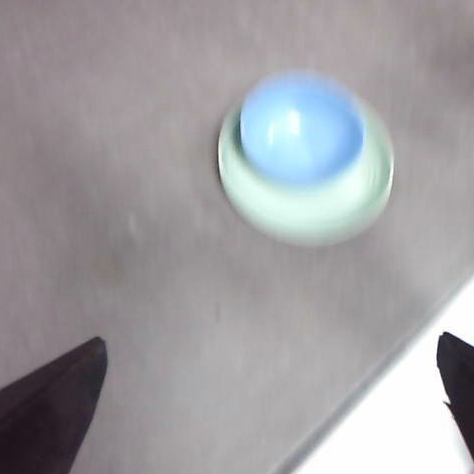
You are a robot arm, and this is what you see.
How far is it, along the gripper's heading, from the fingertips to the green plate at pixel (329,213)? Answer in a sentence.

That'd be 38.1 cm.

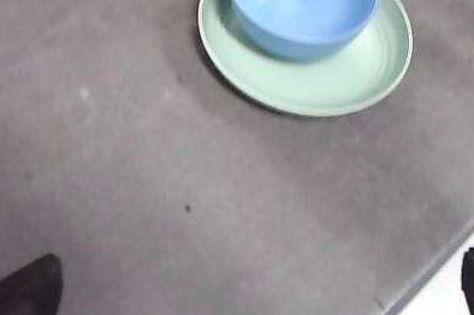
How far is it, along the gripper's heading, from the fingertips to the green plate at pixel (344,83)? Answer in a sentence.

That'd be 37.9 cm.

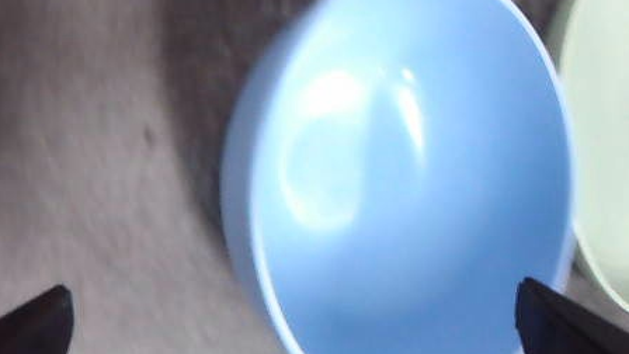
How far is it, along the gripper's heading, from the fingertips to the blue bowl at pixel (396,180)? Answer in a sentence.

That'd be 12.4 cm.

